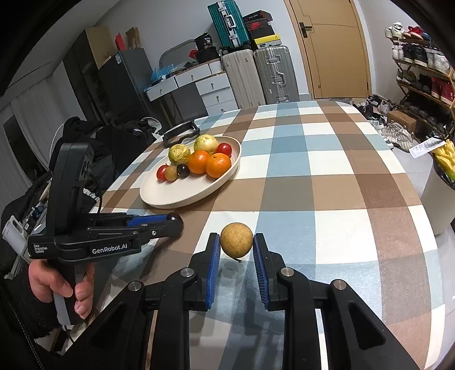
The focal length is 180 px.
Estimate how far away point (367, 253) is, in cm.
12.7
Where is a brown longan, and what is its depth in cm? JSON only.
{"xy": [237, 240], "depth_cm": 11.6}
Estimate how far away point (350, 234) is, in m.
0.15
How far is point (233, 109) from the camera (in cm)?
170.7
